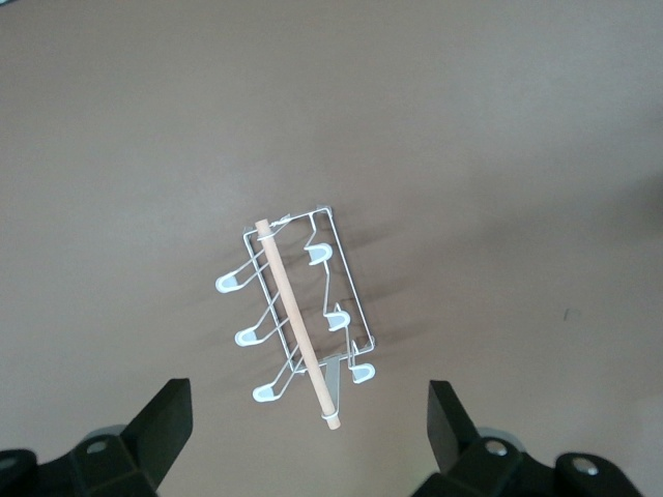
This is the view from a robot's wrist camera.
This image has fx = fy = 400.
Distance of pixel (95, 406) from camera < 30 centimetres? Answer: no
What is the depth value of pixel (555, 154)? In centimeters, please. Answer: 57.4
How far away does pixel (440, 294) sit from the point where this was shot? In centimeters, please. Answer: 61.0
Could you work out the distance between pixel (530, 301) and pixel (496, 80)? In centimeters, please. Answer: 32.9
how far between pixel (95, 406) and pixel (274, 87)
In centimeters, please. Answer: 57.7
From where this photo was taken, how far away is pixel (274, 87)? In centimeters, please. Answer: 56.5
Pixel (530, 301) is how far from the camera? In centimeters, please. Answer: 60.9
